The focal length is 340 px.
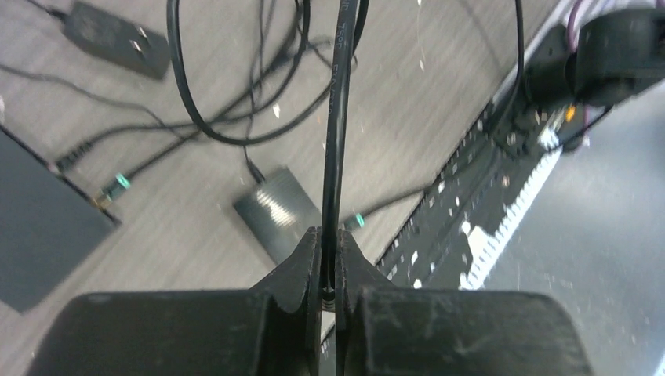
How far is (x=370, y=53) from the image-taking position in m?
0.39

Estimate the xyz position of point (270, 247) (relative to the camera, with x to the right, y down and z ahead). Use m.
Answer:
(-0.060, 0.056, 0.330)

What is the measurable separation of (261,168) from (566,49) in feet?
1.44

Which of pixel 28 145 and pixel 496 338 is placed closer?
pixel 496 338

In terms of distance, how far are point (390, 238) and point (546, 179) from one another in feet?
0.79

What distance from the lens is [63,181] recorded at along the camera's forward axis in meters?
0.29

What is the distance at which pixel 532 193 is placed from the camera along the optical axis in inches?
17.46

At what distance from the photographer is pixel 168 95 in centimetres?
32.9

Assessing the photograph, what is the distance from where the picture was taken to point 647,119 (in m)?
0.50

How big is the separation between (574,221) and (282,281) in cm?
51.3

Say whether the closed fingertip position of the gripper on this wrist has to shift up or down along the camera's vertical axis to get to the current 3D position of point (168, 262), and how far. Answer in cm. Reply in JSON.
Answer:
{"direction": "down", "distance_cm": 5.3}

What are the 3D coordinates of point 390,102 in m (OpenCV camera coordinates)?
(0.067, -0.102, 0.393)

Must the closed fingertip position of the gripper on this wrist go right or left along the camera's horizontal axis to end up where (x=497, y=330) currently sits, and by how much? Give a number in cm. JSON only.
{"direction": "right", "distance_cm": 1.8}

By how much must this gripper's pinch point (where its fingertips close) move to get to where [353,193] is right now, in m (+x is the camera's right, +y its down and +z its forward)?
(0.026, -0.015, 0.230)

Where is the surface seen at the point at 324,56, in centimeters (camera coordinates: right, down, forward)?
(-0.9, -14.8, 37.2)

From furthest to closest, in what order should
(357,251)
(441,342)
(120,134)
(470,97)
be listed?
1. (470,97)
2. (120,134)
3. (357,251)
4. (441,342)

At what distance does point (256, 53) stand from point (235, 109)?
0.206ft

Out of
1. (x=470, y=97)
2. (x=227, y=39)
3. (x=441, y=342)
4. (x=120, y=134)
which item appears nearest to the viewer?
(x=441, y=342)

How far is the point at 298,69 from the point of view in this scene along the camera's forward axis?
0.36 metres

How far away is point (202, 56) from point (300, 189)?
0.17 m

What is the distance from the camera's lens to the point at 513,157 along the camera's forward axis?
0.43 m

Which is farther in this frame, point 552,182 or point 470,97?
point 552,182

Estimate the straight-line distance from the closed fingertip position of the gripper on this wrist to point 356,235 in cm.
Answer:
23.5

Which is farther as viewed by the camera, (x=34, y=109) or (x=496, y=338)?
(x=34, y=109)

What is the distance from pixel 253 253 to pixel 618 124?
21.26 inches

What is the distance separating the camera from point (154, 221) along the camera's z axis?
32.5 cm

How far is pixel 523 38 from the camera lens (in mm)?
431
